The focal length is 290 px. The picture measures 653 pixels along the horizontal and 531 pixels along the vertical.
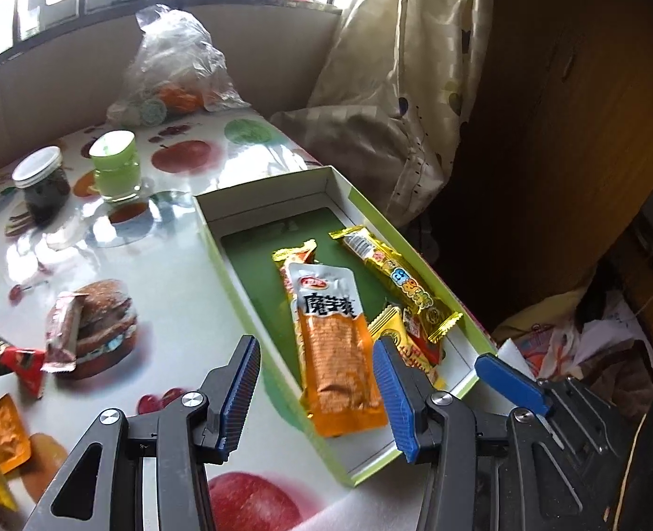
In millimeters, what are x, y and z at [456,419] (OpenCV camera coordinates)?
(37, 43, 67)

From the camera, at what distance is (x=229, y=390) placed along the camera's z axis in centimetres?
8.0

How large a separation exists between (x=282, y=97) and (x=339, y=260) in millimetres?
543

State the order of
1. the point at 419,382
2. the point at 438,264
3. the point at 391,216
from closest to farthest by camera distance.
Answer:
the point at 419,382
the point at 391,216
the point at 438,264

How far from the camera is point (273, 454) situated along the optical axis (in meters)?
0.15

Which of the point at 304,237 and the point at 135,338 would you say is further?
the point at 304,237

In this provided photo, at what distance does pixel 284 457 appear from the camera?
153 millimetres

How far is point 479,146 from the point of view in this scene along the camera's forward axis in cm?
72.9

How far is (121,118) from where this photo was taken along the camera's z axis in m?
0.33

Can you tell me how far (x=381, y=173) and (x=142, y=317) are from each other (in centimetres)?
54.2

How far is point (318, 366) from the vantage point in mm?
165

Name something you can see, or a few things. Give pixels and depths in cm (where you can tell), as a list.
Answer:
- long gold bar (396, 280): 22.5 cm
- plastic bag (174, 76): 32.0 cm
- green-lined cardboard box (268, 199): 27.7 cm
- curtain (387, 94): 57.8 cm
- dark jar (40, 184)
- green jar (115, 165): 22.2 cm

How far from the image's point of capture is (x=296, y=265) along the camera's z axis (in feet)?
0.70

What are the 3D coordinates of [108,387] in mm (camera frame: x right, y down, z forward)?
(-151, 85, 146)

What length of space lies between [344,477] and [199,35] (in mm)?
513

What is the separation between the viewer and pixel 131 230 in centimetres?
23.4

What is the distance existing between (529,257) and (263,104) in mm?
847

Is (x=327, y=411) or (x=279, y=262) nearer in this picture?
(x=327, y=411)
